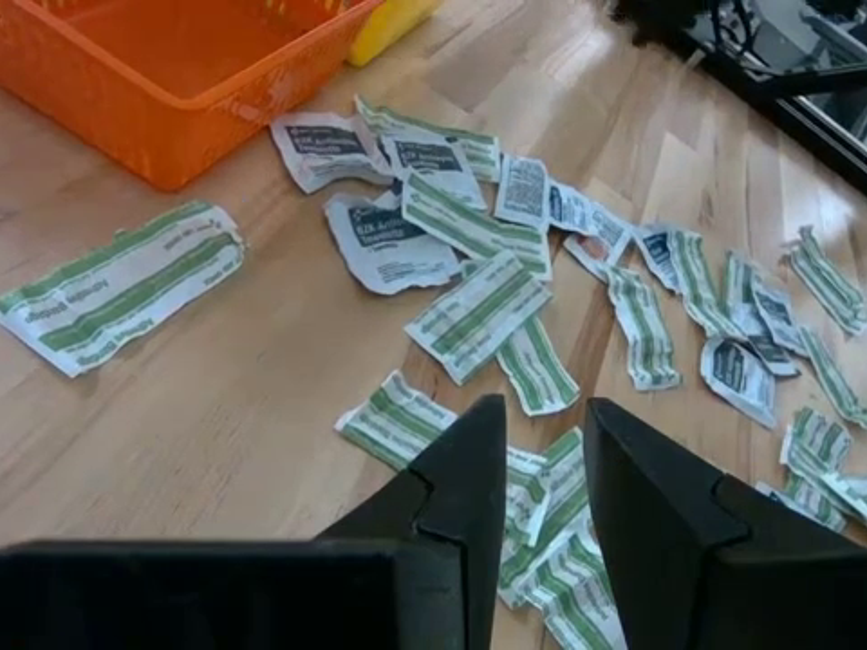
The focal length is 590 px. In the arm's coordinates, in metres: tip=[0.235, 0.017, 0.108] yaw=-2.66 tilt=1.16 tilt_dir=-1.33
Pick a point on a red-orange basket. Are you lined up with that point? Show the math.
Red-orange basket: at (156, 116)
Spot straight below the gripper: (355, 601)
Error right in the image ≈ -0.107 m
Error up in the image ≈ 0.118 m
Image right, in the arm's axes = (cos(yaw), sin(yaw)) = (cos(-2.66), sin(-2.66)) = (-0.886, -0.463)
Image up, in the arm's axes = (-sin(yaw), cos(yaw)) = (0.463, -0.886)
Move = error right · image right + error up · image up = -0.107 · (-0.886, -0.463) + 0.118 · (0.463, -0.886) = (0.149, -0.055) m
Goal = tip + move = (0.235, 0.017) + (0.149, -0.055) = (0.384, -0.038) m
Distance to move = √(0.149² + (-0.055)²) = 0.159 m
Lined up (within 0.02 m)? 0.159 ≥ 0.02, so no
